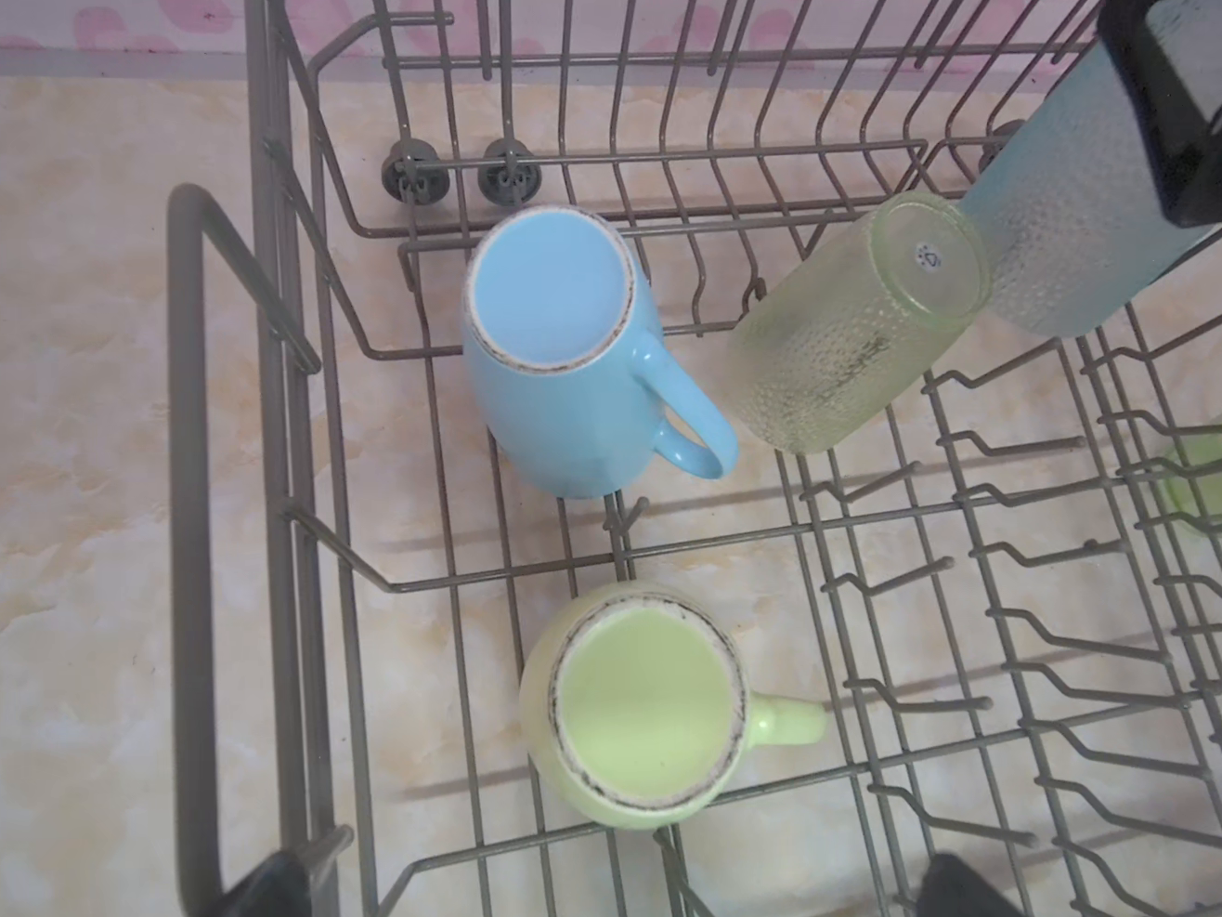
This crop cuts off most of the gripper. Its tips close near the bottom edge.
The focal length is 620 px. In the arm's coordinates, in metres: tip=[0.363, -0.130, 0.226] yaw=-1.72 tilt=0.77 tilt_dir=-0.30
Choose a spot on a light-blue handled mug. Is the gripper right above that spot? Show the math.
Light-blue handled mug: pixel (578, 377)
Going straight down, the gripper lands at: (535, 784)
Offset right in the image ≈ 0.003 m
Offset up in the image ≈ 0.125 m
Image right, in the arm's axes = (cos(yaw), sin(yaw)) = (cos(-1.72), sin(-1.72)) = (-0.149, -0.989)
Image up, in the arm's axes = (-sin(yaw), cos(yaw)) = (0.989, -0.149)
Move = offset right × image right + offset up × image up = 0.003 × (-0.149, -0.989) + 0.125 × (0.989, -0.149) = (0.123, -0.022) m
New position = tip + move = (0.363, -0.130) + (0.123, -0.022) = (0.486, -0.152) m
Distance to move = √(0.123² + (-0.022)²) = 0.125 m
Lined up (within 0.02 m)? 0.125 ≥ 0.02, so no
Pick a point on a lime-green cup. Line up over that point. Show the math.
Lime-green cup: pixel (640, 710)
Going straight down, the gripper lands at: (535, 784)
Offset right in the image ≈ 0.022 m
Offset up in the image ≈ 0.028 m
Image right, in the arm's axes = (cos(yaw), sin(yaw)) = (cos(-1.72), sin(-1.72)) = (-0.149, -0.989)
Image up, in the arm's axes = (-sin(yaw), cos(yaw)) = (0.989, -0.149)
Move = offset right × image right + offset up × image up = 0.022 × (-0.149, -0.989) + 0.028 × (0.989, -0.149) = (0.024, -0.026) m
New position = tip + move = (0.363, -0.130) + (0.024, -0.026) = (0.387, -0.156) m
Distance to move = √(0.024² + (-0.026)²) = 0.035 m
Lined up to begin with (within 0.02 m)? 0.035 ≥ 0.02, so no
